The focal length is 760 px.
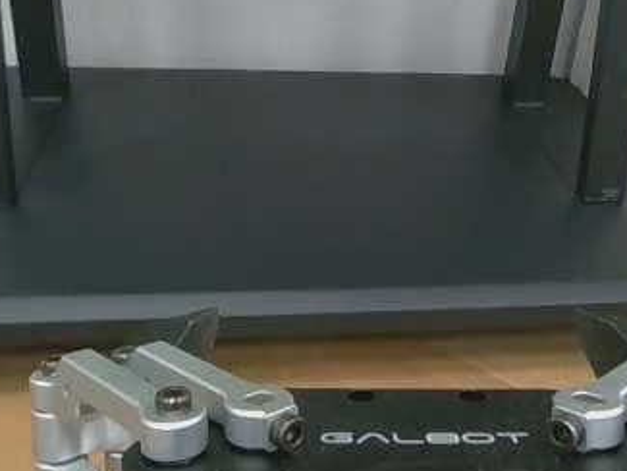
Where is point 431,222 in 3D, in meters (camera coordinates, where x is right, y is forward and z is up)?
(0.099, 0.633, 0.011)

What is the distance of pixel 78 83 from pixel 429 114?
0.382 m

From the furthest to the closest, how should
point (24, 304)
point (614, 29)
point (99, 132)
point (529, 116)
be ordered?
point (529, 116) → point (99, 132) → point (614, 29) → point (24, 304)

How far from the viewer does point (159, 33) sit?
0.881 metres

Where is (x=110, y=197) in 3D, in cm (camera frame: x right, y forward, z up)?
(-16.8, 64.1, 3.2)

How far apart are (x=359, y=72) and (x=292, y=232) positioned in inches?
13.87

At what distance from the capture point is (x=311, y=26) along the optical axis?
35.40 inches

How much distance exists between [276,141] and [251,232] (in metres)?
0.158

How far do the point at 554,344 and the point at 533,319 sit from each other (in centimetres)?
9.9

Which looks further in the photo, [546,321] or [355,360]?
[355,360]

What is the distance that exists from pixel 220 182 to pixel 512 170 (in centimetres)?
27.5

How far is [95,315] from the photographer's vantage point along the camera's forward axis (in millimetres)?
532

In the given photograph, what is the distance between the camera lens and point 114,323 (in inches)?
21.00

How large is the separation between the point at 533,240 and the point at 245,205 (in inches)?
9.47

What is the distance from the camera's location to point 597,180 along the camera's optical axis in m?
0.656

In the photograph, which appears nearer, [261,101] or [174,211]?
[174,211]

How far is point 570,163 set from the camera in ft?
2.387

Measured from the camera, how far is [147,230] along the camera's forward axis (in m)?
0.604

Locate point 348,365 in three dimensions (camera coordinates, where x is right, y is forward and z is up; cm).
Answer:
(2.9, 62.1, -10.3)

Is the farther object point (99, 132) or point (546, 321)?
point (99, 132)

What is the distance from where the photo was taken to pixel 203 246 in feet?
1.946

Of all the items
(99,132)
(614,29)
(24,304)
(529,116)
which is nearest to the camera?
(24,304)

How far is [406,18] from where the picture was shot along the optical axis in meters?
0.908
